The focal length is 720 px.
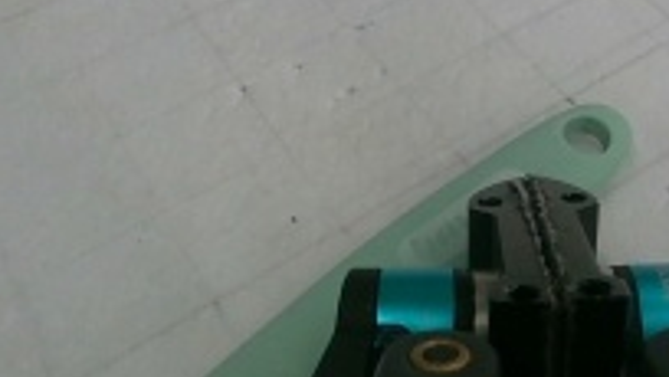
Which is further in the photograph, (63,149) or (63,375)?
(63,149)

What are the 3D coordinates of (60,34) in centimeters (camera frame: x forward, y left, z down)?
(14.9, 5.2, -3.0)

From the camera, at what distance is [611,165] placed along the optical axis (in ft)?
0.38

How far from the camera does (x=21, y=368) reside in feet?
0.37

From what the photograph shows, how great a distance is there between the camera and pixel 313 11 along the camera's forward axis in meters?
0.15

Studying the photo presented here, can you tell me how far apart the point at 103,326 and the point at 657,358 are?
83mm

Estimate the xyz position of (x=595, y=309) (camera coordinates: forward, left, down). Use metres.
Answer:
(0.067, -0.026, 0.012)

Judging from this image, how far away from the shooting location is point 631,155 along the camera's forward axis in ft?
0.39

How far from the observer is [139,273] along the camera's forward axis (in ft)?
0.39

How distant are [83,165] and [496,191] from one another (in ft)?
0.25

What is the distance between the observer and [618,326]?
0.07m

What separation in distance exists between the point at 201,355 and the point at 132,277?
0.060 ft

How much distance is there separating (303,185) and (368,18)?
41 mm

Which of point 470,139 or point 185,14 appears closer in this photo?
point 470,139

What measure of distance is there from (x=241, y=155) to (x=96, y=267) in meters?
0.03

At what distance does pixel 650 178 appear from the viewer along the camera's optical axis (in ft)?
0.38

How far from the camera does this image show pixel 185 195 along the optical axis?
0.12 m

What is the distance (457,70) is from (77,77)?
2.79 inches

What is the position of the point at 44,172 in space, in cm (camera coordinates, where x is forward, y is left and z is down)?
(13.1, 4.9, -0.3)

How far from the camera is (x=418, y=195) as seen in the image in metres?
0.12

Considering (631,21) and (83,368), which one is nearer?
(83,368)
